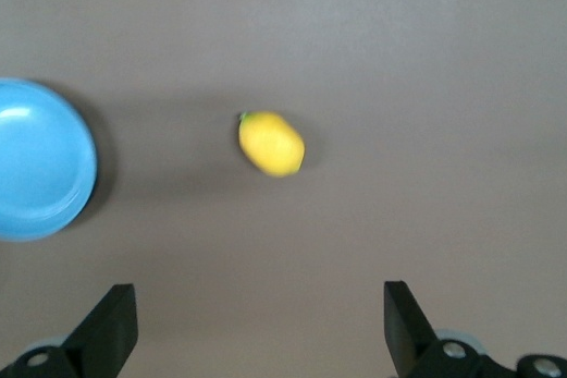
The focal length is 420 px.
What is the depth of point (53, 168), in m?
0.531
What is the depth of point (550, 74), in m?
0.543
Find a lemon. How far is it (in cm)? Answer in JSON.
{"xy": [271, 143], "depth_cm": 49.2}
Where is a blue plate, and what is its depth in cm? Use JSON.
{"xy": [12, 157], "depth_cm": 52.8}
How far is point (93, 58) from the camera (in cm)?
51.9
